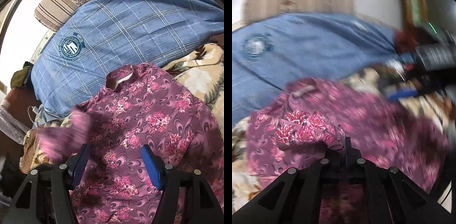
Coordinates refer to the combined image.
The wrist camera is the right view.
How far off is the surface at (280, 45) from whoever took this picture?
0.302 m.
How far off is the surface at (364, 72) from whoever took this picture?
0.510 m.
How far off is the surface at (276, 72) from whoever took this picture?
0.319 m.
How far off is the surface at (301, 47) from whoever took this picture?
0.355 m.
How far off is the surface at (361, 85) from whoever took this picture?
0.457 m.
